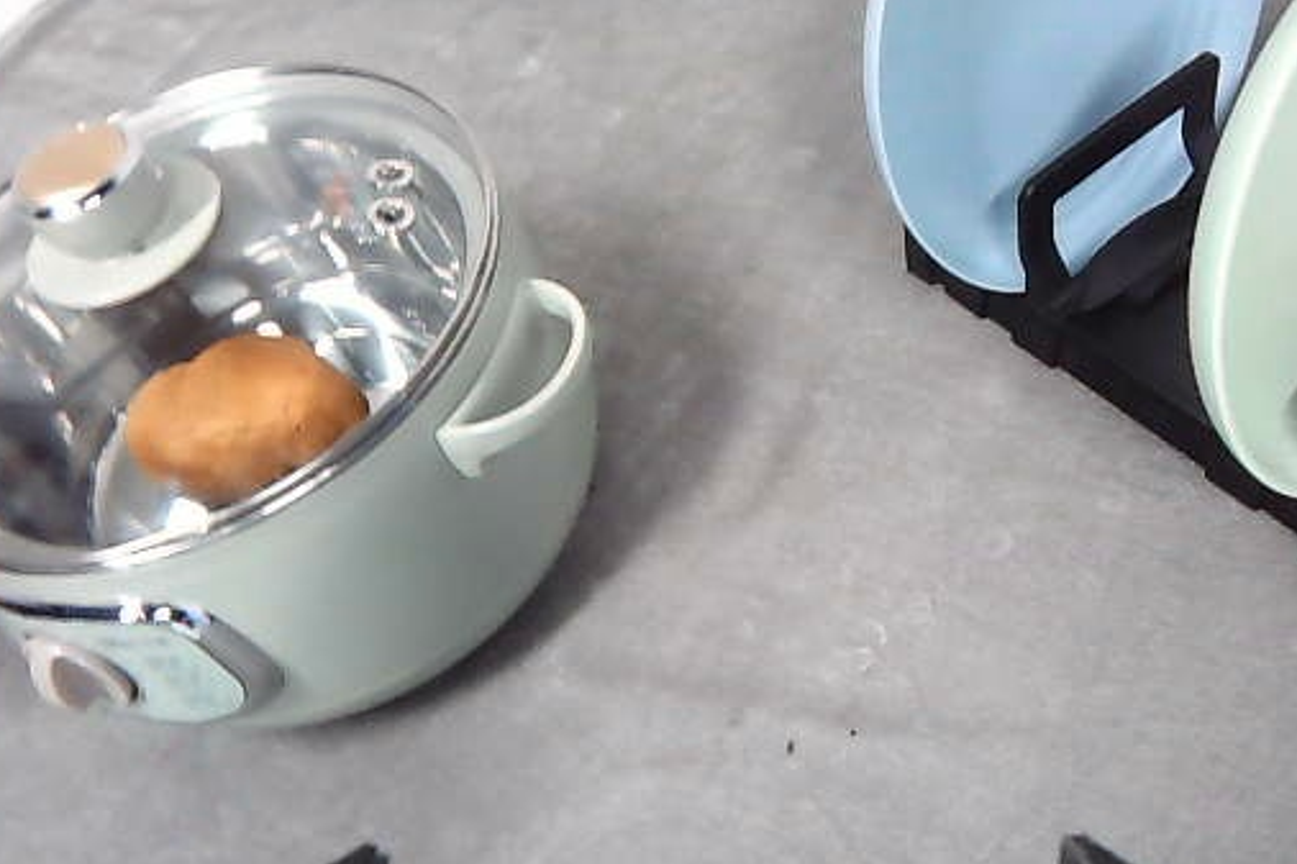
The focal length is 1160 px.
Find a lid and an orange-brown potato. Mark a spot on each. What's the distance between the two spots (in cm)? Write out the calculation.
Lid: pixel (311, 206), depth ≈ 49.3 cm
Orange-brown potato: pixel (231, 419), depth ≈ 44.4 cm
Difference in the image plane ≈ 9.9 cm
Depth difference = 49.3 - 44.4 = 4.9 cm
Distance = √(difference in the image plane² + depth difference²) = √(9.9² + 4.9²) = 11.0 cm
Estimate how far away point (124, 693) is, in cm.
40.8
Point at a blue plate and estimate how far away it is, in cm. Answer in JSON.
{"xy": [985, 80], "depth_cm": 46.2}
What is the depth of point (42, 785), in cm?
49.1
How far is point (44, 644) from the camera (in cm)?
39.4
